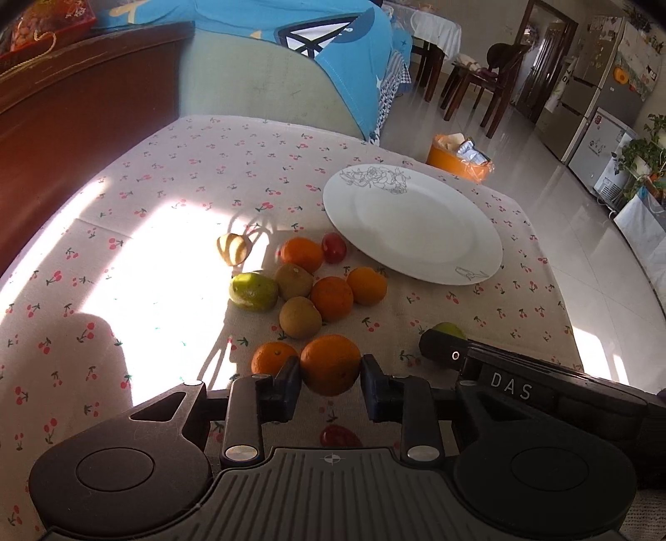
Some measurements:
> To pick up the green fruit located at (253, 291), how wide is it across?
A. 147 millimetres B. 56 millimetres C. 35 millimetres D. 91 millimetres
C
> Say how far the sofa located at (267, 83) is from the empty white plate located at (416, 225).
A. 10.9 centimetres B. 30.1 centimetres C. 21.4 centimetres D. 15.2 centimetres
B
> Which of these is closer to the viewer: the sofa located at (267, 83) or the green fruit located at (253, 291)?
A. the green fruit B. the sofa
A
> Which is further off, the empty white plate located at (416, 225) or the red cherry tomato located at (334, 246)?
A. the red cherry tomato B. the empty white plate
B
